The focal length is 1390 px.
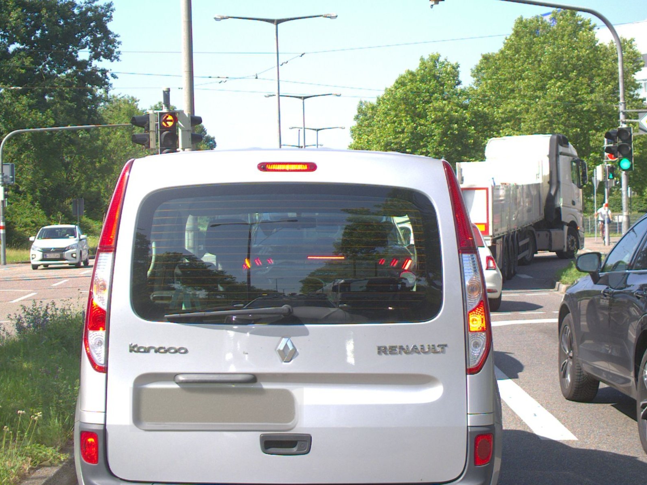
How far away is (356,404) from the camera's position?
212 inches

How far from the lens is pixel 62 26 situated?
71.3 meters

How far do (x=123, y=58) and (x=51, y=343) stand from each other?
62869 millimetres

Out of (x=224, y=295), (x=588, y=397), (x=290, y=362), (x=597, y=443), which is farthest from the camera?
(x=588, y=397)

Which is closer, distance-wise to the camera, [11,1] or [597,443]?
[597,443]

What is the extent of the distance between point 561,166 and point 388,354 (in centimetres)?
3682

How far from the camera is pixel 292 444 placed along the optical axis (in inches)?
207

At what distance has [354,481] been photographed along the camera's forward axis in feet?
17.4

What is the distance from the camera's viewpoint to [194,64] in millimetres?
23819

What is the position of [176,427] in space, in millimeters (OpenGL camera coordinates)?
(-595, -740, -5584)

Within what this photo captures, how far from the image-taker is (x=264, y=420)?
17.6ft

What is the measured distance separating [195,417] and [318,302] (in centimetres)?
67

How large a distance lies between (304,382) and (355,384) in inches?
7.7

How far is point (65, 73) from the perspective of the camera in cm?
7735

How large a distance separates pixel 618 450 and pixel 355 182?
14.6 feet

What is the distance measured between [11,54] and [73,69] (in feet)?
15.0

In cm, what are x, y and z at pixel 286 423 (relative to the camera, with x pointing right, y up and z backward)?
(-14, -71, -545)

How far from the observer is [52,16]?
76.3m

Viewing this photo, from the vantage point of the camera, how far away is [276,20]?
59774mm

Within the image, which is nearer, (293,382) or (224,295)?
(293,382)

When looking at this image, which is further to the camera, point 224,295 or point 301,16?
point 301,16

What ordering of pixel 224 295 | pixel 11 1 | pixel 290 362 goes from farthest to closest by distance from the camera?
pixel 11 1 → pixel 224 295 → pixel 290 362

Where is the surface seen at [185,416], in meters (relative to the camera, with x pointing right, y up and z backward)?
(-0.55, -0.69, -5.49)
